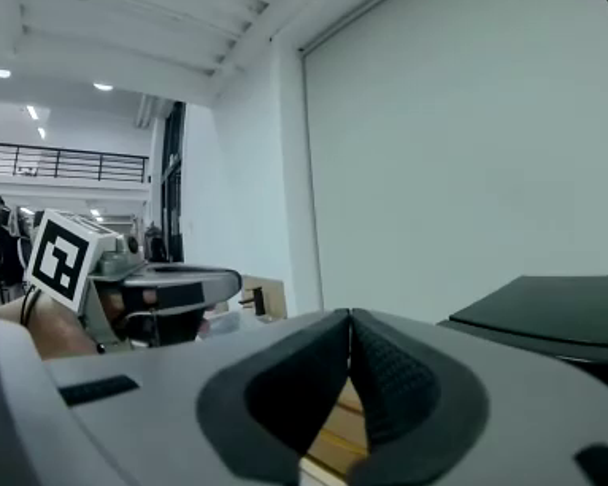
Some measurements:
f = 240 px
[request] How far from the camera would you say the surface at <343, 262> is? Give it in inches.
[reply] roughly 53.2 inches
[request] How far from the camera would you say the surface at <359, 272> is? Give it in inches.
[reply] roughly 50.2 inches
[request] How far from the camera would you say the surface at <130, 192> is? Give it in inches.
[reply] roughly 241.6 inches
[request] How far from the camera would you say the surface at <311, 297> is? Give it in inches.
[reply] roughly 57.5 inches
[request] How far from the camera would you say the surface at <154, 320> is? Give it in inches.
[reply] roughly 8.9 inches
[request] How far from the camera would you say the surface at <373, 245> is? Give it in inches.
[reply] roughly 46.7 inches
